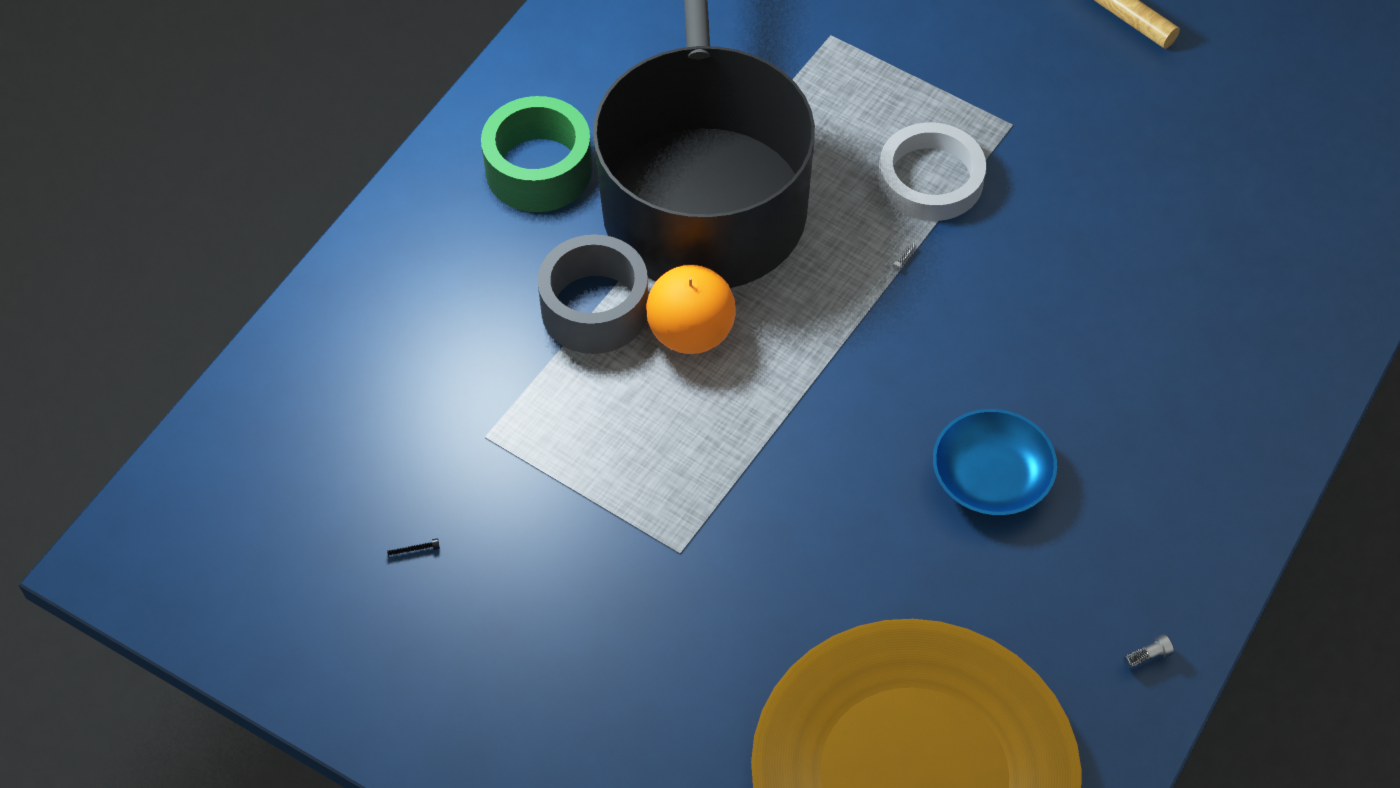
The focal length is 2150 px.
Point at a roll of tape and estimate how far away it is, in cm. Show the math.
Location: (928, 202)
Edge pixels: (879, 164), (983, 178)
Apparent size = √((983 - 879)² + (178 - 164)²) = 105 px
Real size ≈ 9.9 cm
Depth = focal length · real size / apparent size = 2150 · 9.9 / 105 = 202.7 cm
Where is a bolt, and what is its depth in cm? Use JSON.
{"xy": [415, 547], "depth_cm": 183.4}
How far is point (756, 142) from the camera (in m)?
2.076
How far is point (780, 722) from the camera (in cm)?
173.5
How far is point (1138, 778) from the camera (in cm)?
172.2
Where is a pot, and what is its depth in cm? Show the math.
Location: (705, 158)
Edge pixels: (616, 81), (794, 247)
Apparent size = √((794 - 616)² + (247 - 81)²) = 243 px
Real size ≈ 22.5 cm
Depth = focal length · real size / apparent size = 2150 · 22.5 / 243 = 199.1 cm
